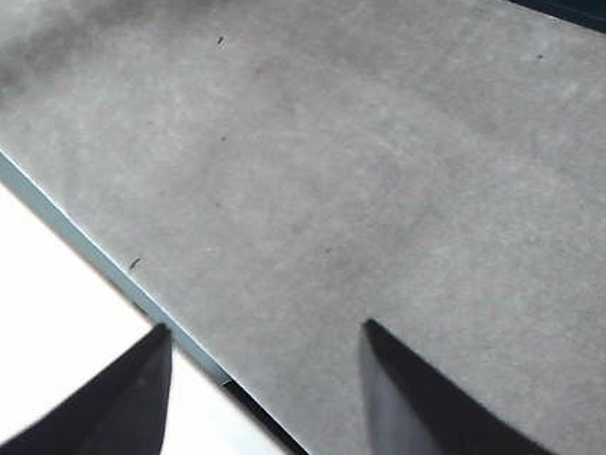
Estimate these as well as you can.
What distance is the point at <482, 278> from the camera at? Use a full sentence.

Judging by eye, the point at <482, 278> is 12.1 inches from the camera.

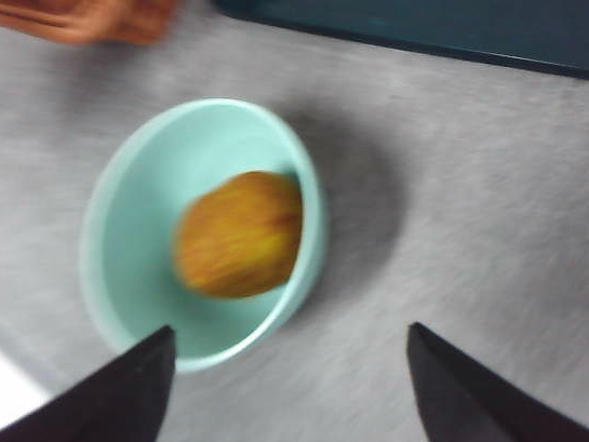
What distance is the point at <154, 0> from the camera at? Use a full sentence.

Judging by eye, the point at <154, 0> is 11.8 inches from the camera.

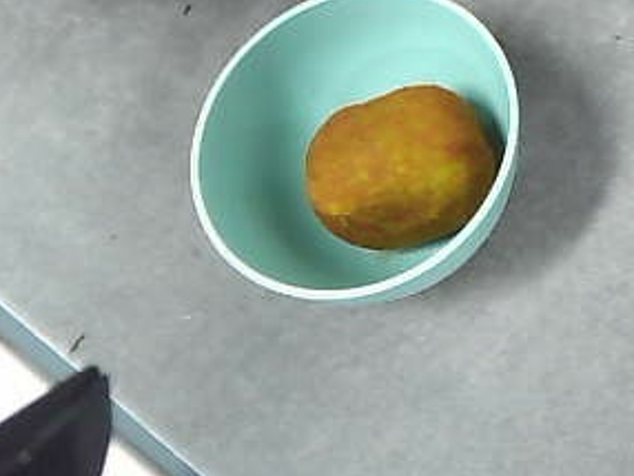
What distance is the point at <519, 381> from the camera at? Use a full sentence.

Judging by eye, the point at <519, 381> is 13.7 inches from the camera.

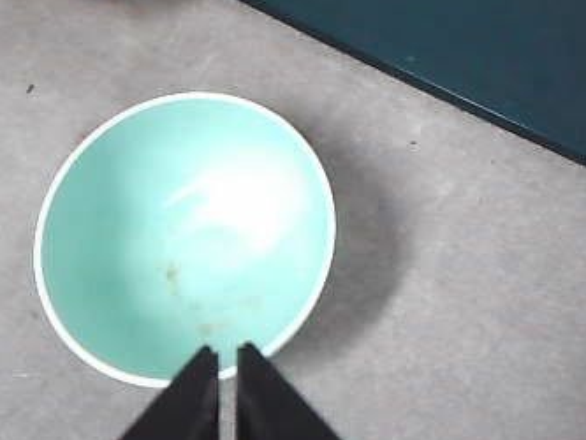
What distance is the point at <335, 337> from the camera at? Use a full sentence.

Judging by eye, the point at <335, 337> is 13.3 inches from the camera.

